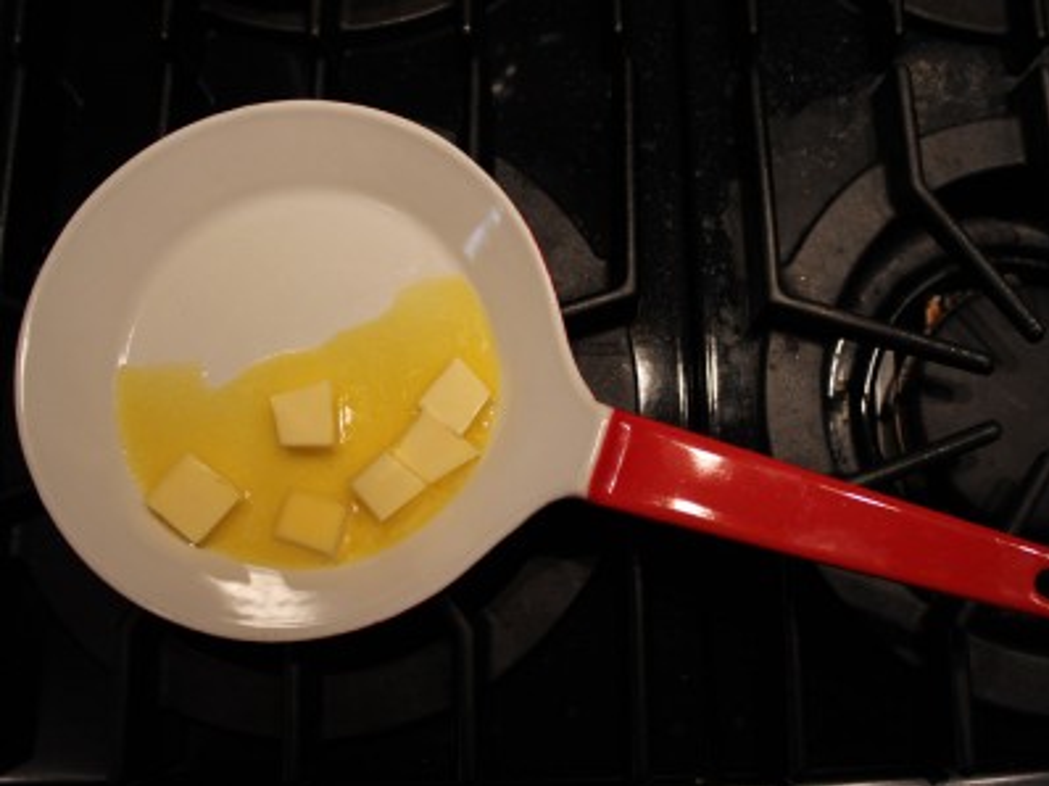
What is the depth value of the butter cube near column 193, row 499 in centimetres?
62 centimeters or so.
